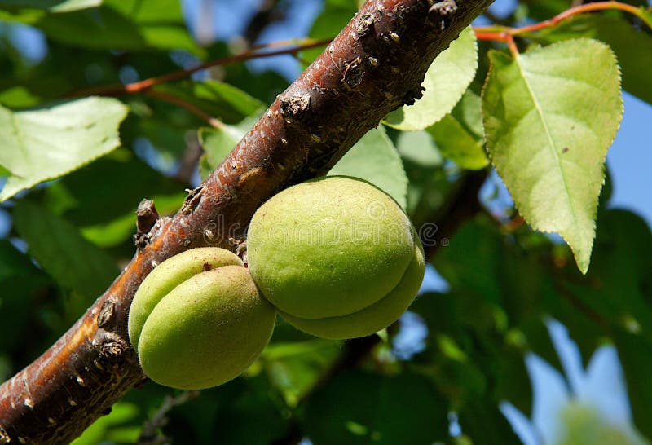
Q1. In terms of depth, which comes first from the camera: the background leaf @ (x=554, y=134) or the green apricot fruit @ (x=335, y=256)? Answer in a sentence.
A1. I'd say the green apricot fruit.

Q2. For a 2 inches opening, is the green apricot fruit @ (x=335, y=256) narrow enough? Reply YES or NO.
A2. YES

